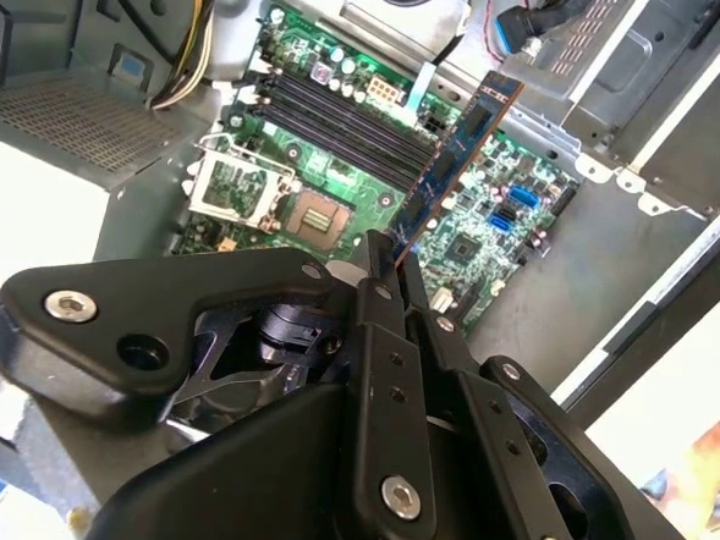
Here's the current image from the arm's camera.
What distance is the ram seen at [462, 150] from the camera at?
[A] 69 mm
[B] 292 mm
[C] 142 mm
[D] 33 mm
[C]
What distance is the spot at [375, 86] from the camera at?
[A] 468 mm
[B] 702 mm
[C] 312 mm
[C]
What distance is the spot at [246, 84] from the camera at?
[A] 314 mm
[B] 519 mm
[A]
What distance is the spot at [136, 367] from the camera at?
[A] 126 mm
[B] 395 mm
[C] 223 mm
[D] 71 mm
[D]
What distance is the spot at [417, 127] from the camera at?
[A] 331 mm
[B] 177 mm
[A]
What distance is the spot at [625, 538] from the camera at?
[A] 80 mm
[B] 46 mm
[A]
